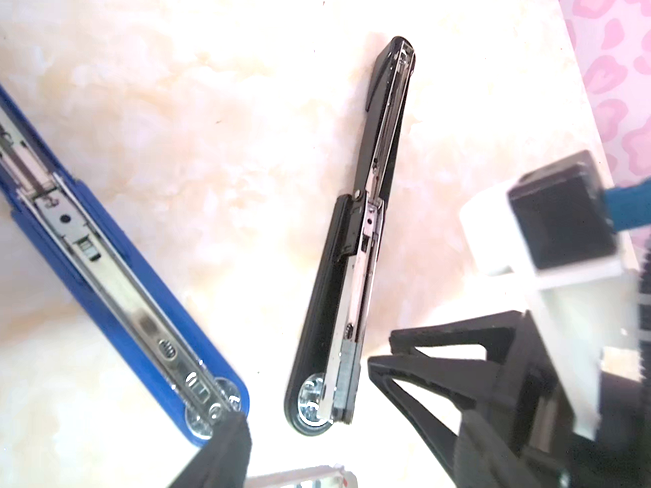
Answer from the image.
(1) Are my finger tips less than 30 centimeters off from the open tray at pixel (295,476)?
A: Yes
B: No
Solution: A
